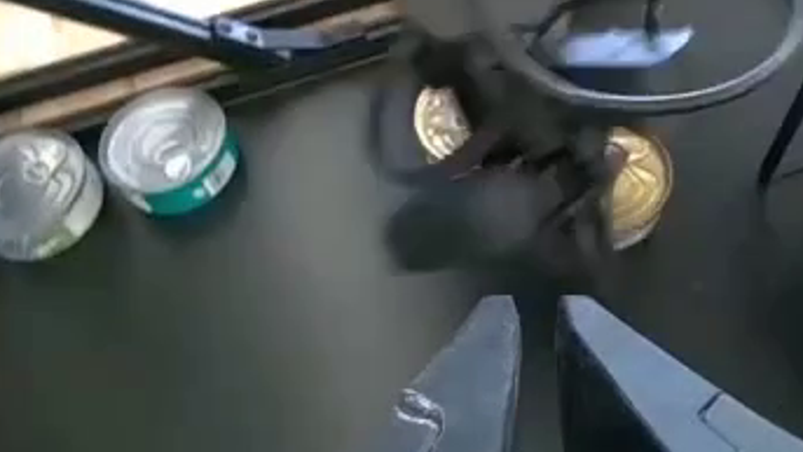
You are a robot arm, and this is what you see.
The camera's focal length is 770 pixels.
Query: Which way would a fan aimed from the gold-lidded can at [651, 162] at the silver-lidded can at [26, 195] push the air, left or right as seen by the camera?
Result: left
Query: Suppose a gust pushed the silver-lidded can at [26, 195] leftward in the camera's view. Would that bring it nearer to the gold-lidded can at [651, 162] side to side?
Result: no
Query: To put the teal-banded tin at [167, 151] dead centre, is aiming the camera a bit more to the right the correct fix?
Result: no
